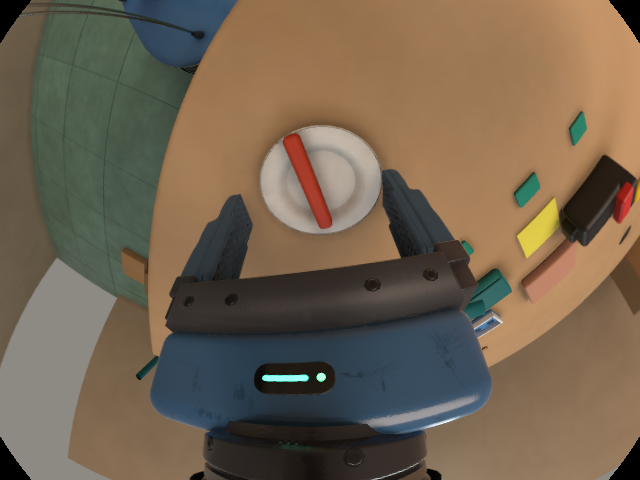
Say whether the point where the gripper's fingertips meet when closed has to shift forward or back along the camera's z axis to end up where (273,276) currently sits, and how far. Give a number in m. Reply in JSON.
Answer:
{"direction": "back", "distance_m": 0.080}

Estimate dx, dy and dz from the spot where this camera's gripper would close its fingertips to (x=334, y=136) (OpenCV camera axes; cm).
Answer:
(1.5, -4.3, -0.6)

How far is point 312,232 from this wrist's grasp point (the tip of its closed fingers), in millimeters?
54

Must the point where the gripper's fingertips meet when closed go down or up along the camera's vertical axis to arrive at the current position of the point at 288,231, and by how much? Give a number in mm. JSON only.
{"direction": "down", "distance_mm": 20}

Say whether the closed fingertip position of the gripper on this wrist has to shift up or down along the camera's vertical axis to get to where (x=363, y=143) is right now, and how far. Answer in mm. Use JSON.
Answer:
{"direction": "up", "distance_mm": 40}

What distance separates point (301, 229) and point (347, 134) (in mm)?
90

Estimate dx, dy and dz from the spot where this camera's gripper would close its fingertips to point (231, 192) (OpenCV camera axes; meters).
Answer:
(-0.072, -0.013, 0.032)

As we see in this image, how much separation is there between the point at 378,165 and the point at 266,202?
0.09m

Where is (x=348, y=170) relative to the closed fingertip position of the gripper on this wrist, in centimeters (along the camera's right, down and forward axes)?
(2.7, -2.5, 1.7)

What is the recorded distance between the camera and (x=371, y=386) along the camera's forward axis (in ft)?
0.13

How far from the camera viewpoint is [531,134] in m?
0.14

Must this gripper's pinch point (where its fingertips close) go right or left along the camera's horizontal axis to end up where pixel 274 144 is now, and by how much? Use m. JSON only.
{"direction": "left", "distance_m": 0.029}

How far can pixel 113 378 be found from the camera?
110.5cm

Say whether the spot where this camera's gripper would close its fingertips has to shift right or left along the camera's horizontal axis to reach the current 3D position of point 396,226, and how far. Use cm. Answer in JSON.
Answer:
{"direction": "right", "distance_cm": 4.8}

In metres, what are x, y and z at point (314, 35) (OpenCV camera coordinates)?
(-0.004, -0.133, 0.105)

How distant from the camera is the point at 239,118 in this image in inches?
5.58

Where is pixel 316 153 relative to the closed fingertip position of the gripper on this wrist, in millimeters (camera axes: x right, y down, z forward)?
(2, -36, 8)

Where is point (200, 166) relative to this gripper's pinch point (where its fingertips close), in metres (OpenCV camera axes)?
(-0.095, -0.033, 0.013)

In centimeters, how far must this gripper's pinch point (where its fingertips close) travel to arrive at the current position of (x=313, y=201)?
1.3

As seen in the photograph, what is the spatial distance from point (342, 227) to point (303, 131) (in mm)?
89
